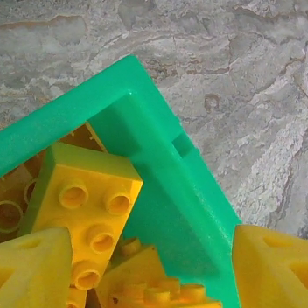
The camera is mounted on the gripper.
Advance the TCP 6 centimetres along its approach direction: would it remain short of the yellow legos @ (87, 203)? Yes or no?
No
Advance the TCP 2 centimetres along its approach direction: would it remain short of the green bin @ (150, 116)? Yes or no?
Yes
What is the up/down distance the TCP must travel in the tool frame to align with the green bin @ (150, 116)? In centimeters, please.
2.3 centimetres up
